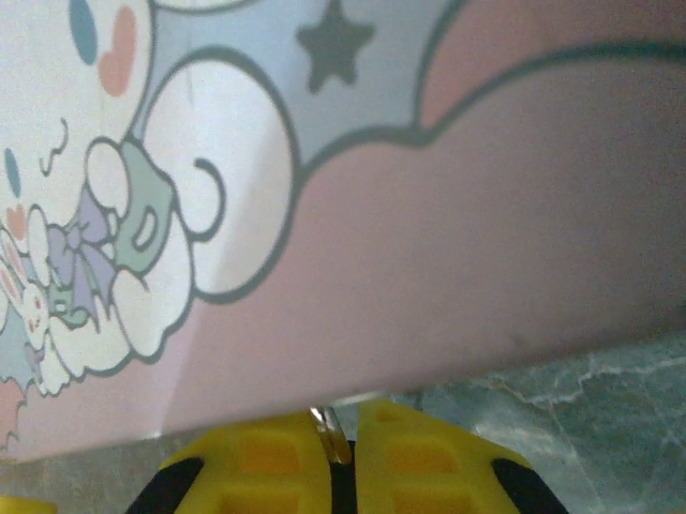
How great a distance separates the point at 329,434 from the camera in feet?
0.233

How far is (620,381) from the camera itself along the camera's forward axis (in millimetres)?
84

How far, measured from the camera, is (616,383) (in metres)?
0.085

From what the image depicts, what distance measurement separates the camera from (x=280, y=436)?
0.071 metres

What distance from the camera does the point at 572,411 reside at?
0.091m

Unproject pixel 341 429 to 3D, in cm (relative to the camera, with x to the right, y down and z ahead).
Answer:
(-0.1, 3.1, 7.4)

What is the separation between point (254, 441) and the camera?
70 mm

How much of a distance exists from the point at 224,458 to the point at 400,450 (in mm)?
29

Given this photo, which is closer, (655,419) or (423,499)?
(423,499)

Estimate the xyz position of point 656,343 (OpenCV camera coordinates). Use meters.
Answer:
(0.060, 0.017, 0.080)

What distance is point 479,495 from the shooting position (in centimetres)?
5.6

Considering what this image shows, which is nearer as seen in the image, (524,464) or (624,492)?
(524,464)

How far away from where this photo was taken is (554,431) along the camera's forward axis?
93 mm

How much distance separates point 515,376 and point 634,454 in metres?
0.026

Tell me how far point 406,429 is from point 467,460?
12mm

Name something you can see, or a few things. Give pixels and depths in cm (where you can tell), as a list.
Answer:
- table (600,408): 8.7 cm
- tin lid (429,214)

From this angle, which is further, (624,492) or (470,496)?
(624,492)
